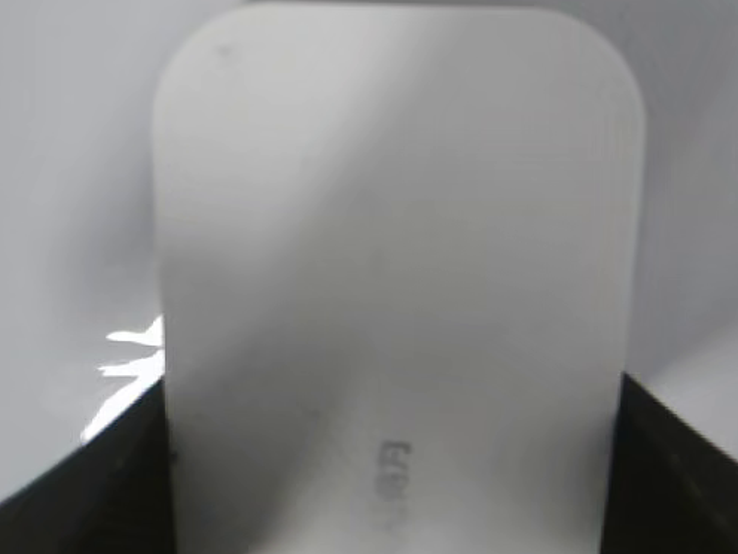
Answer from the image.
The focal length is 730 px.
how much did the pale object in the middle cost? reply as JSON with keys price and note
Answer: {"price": null, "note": "can't tell the price from a photo"}
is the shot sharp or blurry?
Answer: blurry, soft focus
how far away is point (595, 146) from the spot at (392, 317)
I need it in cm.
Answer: 3.4 cm
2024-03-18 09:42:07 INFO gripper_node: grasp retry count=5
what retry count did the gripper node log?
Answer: The gripper node logged a grasp retry count of 5.
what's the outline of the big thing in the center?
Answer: It's a rectangle with rounded top corners.
